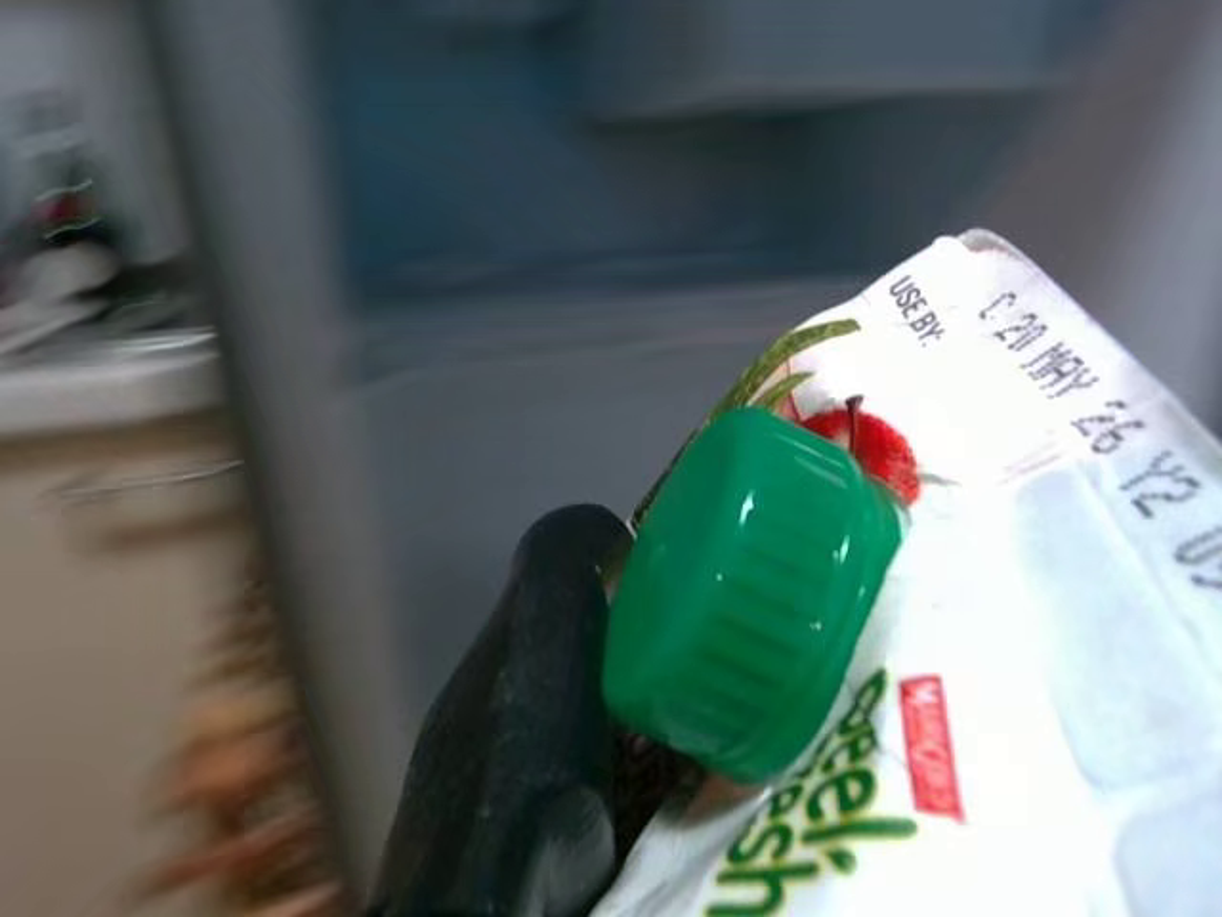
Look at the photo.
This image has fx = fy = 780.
Can you tell how far the green screw cap is from the camera?

2.3 inches

width of the green screw cap?

0.8 inches

